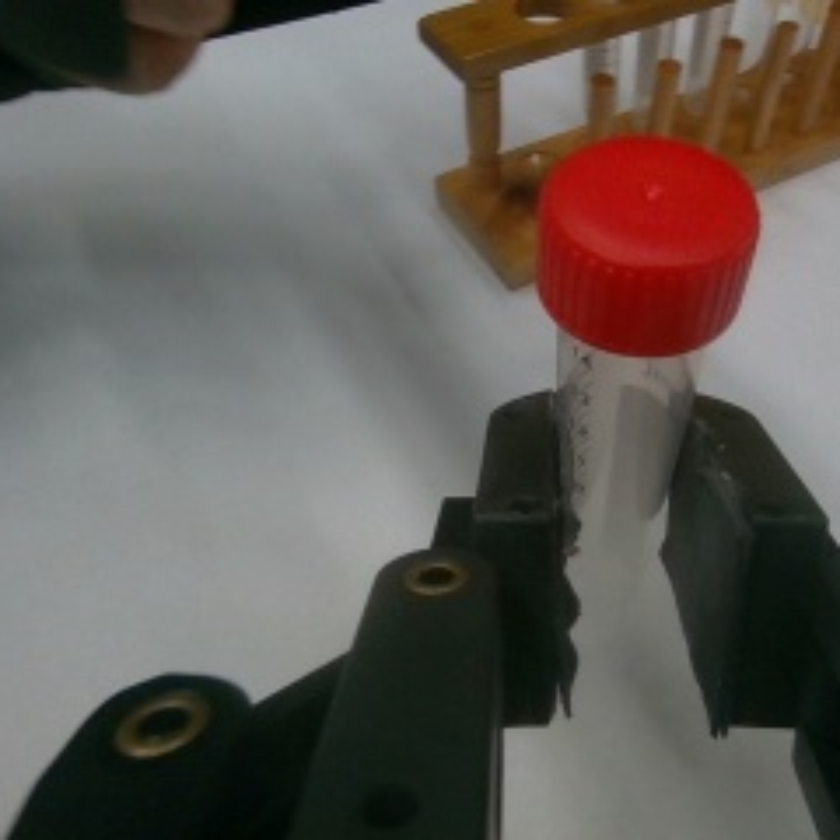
**Teleop here, how wide is the cap so I can set the jaws in mm? Leave out the unit.**
17

